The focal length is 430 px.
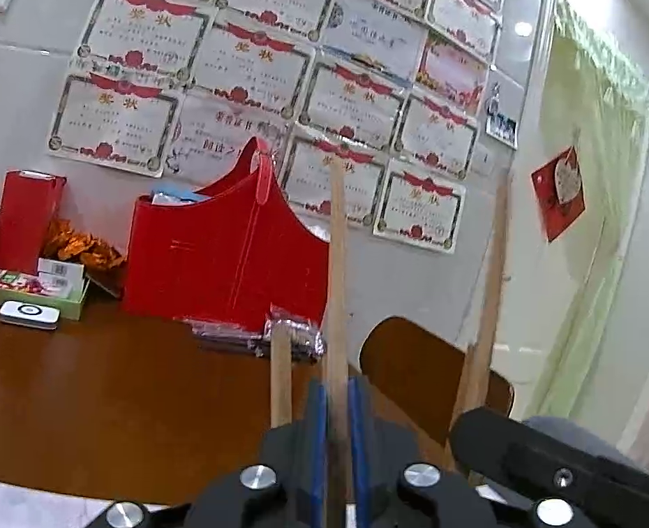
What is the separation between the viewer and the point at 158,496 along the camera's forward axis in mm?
314

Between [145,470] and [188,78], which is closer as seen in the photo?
[145,470]

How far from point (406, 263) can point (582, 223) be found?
3.372ft

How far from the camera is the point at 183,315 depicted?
0.774 m

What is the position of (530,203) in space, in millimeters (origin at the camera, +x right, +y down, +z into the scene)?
(766, -233, 1468)

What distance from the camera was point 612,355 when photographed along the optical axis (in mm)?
1667

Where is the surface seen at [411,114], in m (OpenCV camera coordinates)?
(0.230, -0.400, 1.087)

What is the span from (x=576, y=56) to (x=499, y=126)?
548mm

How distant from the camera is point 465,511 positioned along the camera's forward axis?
65 millimetres

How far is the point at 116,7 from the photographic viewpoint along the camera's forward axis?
74.5 cm

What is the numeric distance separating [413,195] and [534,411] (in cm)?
137.7

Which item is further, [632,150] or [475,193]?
[632,150]

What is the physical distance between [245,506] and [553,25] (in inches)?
66.11

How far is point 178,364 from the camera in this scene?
1.939 ft

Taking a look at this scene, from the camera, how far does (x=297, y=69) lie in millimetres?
945

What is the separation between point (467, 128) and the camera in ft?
3.832

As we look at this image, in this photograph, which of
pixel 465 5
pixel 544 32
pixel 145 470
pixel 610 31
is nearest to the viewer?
pixel 145 470

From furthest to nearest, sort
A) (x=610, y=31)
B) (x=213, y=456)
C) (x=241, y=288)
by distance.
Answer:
1. (x=610, y=31)
2. (x=241, y=288)
3. (x=213, y=456)

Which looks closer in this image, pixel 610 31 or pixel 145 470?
pixel 145 470

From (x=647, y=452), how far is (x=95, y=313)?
257.8cm

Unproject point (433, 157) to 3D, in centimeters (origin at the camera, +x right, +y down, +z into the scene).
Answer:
(29.9, -29.7, 114.3)

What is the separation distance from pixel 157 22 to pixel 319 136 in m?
0.476

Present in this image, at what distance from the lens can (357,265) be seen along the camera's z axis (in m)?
1.123
